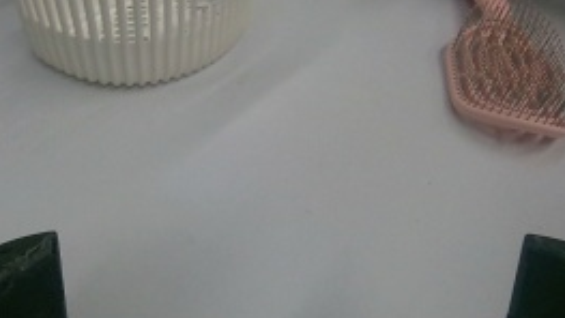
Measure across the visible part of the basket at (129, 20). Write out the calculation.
Real size ≈ 13.1 cm
Opposite edges: (22, 23), (245, 23)
Apparent size = 245 − 22 = 223 px
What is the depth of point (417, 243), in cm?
22.4
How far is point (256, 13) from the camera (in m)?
0.343
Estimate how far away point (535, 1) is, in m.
0.404
